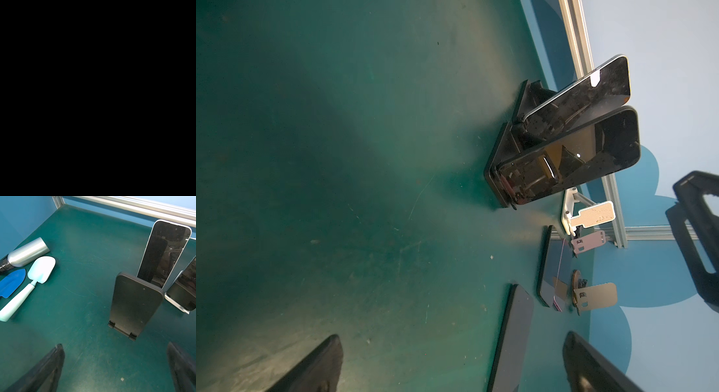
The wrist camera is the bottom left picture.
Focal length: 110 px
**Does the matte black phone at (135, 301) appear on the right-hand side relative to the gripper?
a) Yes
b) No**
a) Yes

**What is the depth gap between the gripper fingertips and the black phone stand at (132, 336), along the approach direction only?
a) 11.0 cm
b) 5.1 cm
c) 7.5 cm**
a) 11.0 cm

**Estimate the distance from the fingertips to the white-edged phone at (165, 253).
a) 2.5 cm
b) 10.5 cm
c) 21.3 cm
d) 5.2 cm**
c) 21.3 cm

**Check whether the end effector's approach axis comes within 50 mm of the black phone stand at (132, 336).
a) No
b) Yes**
a) No

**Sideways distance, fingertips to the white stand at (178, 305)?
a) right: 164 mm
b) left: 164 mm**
a) right: 164 mm

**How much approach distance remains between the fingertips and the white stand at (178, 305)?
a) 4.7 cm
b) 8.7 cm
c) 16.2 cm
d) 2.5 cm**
c) 16.2 cm

